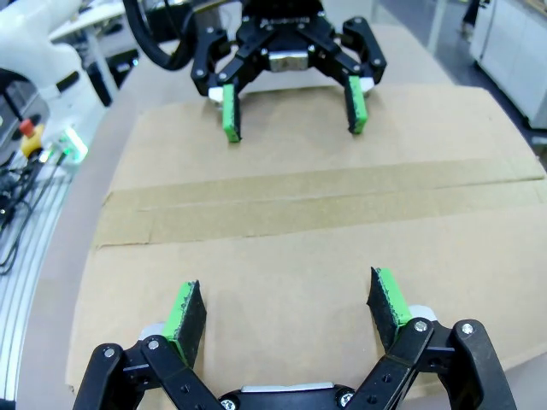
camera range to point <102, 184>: 14.3 inches
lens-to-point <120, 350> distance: 3.6 inches
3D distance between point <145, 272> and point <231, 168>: 3.4 inches
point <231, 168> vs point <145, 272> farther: point <231, 168>
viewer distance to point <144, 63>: 22.5 inches
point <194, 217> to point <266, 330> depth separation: 1.9 inches
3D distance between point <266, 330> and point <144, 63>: 25.0 inches
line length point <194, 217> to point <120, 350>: 4.0 inches
